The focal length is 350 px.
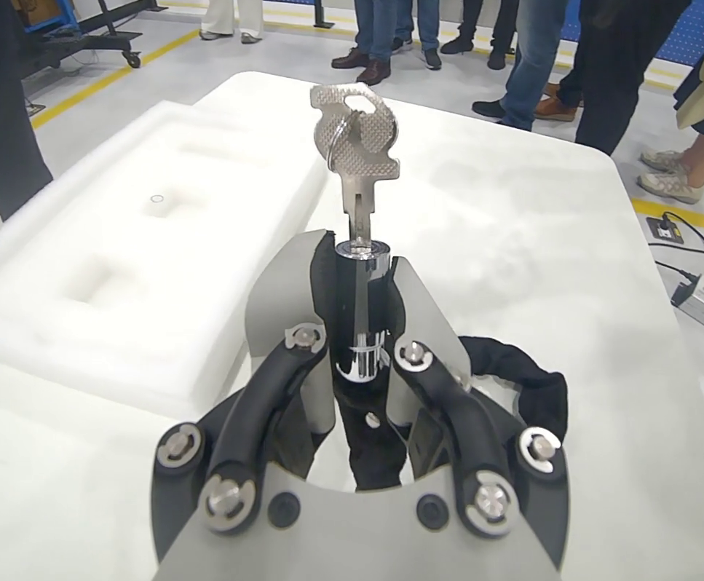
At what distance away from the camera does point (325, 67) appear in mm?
2109

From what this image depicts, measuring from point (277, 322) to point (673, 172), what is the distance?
2.065 meters

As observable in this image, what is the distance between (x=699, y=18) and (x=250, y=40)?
3189 mm

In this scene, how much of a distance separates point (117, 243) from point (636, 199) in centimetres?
189.1

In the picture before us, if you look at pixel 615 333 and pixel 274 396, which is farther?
pixel 615 333

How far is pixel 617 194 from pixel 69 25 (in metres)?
3.298

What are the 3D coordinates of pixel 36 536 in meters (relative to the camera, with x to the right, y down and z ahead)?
(-0.171, 0.134, 0.183)

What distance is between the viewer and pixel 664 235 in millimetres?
1279

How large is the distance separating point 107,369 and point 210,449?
17.1cm

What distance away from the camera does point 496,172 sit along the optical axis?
0.425m

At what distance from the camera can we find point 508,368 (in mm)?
242

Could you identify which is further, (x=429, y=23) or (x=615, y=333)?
(x=429, y=23)

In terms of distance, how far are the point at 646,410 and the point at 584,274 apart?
0.134 m

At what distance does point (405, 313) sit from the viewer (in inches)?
3.86

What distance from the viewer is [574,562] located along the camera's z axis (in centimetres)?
19.2

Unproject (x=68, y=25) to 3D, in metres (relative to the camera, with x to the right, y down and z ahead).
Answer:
(-1.943, -1.801, 2.136)

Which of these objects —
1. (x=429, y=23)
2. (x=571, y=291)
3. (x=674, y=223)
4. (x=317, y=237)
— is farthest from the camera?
(x=429, y=23)

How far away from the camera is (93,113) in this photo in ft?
5.453

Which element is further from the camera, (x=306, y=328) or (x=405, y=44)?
(x=405, y=44)

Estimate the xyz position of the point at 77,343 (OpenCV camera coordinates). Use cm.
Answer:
(-16.9, 3.3, 21.4)

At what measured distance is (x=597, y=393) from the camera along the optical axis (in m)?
0.255

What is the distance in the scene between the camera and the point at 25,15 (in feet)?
6.283

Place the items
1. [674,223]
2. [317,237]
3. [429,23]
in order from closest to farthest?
1. [317,237]
2. [674,223]
3. [429,23]
